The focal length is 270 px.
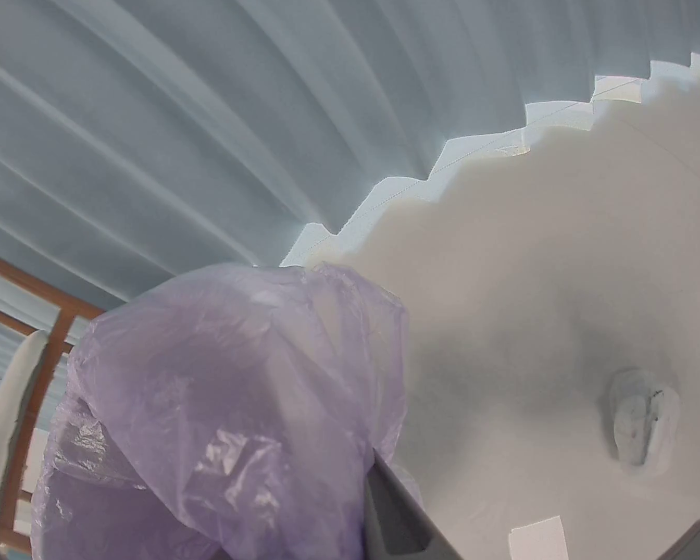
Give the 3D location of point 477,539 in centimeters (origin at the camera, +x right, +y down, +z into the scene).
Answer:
(14.9, 28.1, 20.0)

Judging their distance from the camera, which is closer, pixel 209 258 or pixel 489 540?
pixel 489 540

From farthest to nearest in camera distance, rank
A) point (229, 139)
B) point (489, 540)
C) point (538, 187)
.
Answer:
point (229, 139) > point (538, 187) > point (489, 540)

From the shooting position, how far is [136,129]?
37.6 centimetres

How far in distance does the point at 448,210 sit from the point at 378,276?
0.185 metres

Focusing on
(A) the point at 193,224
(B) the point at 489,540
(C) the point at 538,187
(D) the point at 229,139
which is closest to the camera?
(B) the point at 489,540

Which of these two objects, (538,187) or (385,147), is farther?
(385,147)

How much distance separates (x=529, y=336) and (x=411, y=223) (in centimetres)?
31.3

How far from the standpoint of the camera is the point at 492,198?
0.453 m

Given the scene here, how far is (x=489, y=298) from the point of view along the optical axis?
0.362 metres

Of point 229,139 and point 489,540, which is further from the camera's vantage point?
point 229,139

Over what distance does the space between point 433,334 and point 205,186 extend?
1.642 feet

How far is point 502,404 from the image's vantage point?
277mm

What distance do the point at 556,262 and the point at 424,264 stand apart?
0.687ft

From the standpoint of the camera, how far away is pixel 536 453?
226 millimetres

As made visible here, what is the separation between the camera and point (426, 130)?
19.25 inches

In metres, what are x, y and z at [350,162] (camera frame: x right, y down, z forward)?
(0.002, -0.247, 0.553)

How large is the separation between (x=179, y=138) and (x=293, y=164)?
0.755ft

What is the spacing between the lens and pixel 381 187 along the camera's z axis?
2.014ft

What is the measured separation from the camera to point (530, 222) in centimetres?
38.5

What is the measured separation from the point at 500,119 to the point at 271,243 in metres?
0.557

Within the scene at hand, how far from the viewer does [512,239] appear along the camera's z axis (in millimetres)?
389

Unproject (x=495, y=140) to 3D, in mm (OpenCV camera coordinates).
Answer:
(308, -303, 515)
